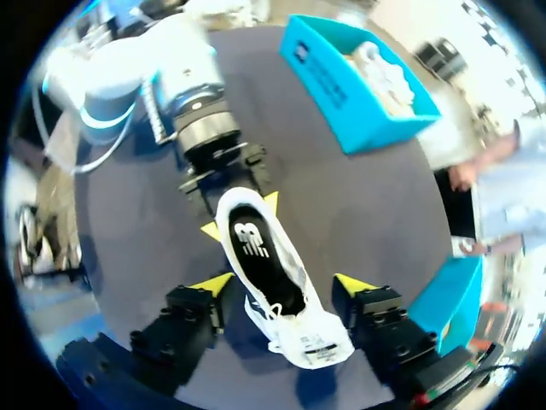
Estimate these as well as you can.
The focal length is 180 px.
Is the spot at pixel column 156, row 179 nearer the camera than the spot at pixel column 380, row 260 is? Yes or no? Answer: Yes
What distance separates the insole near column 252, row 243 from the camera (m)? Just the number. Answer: 0.241
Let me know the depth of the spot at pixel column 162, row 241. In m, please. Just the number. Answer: 0.249
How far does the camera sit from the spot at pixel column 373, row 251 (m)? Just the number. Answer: 0.329
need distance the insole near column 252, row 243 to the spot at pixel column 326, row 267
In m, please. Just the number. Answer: 0.146
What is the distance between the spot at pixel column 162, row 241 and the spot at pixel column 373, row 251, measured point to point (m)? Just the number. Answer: 0.397
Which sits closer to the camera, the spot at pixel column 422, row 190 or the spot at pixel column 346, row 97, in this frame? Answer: spot at pixel column 346, row 97
